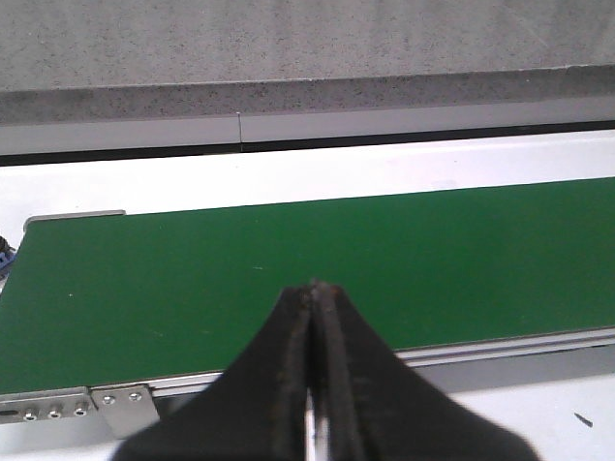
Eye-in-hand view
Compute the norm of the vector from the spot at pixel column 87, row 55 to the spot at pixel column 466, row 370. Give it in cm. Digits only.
47.3
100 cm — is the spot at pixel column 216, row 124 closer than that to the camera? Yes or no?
Yes.
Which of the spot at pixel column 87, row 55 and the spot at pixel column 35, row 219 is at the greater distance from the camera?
spot at pixel column 87, row 55
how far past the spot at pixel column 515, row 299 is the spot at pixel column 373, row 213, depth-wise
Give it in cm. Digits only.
6.3
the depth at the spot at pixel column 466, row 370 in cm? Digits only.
38.3
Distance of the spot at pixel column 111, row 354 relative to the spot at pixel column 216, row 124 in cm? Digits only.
31.9
